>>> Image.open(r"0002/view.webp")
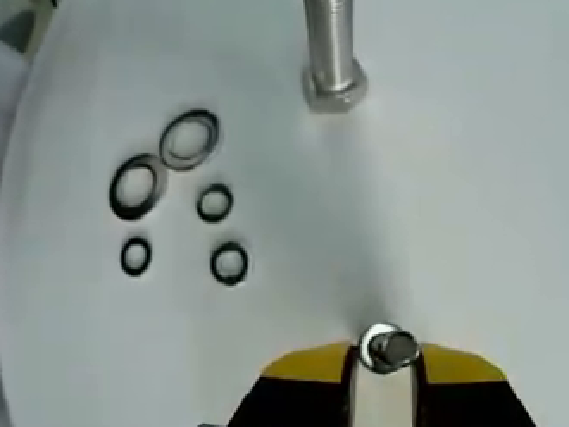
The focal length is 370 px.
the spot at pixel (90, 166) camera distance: 19.0 centimeters.
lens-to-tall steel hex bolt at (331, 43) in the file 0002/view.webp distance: 13.8 centimeters.
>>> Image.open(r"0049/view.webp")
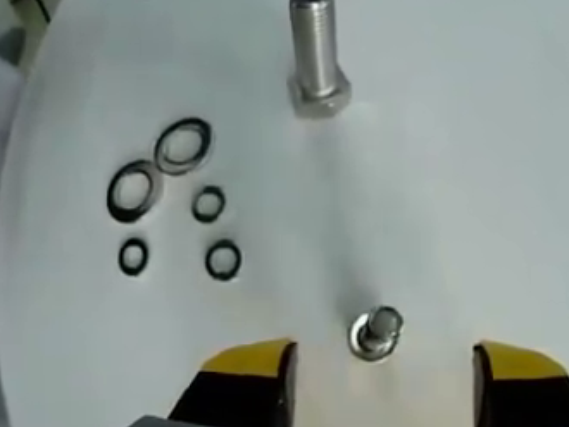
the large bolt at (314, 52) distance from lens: 15.0 centimeters.
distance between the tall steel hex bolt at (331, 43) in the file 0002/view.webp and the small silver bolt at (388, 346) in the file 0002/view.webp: 12.0 centimeters.
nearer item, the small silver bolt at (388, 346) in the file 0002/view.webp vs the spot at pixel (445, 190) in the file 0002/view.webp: The small silver bolt at (388, 346) in the file 0002/view.webp.
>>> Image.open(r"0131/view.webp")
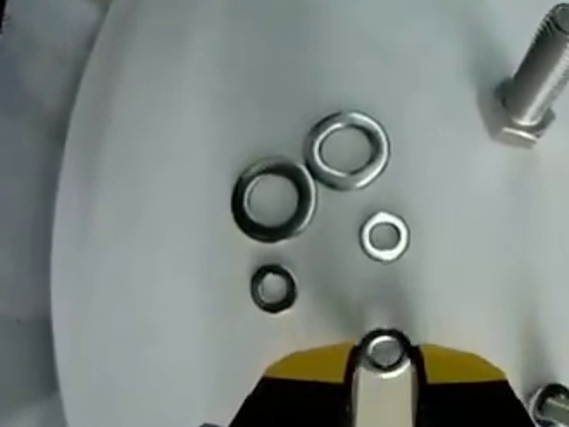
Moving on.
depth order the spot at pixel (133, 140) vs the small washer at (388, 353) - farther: The spot at pixel (133, 140).
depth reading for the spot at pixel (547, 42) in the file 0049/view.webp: 18.4 centimeters.
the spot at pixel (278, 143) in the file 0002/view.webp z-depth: 17.1 centimeters.
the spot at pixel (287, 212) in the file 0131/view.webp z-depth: 14.6 centimeters.
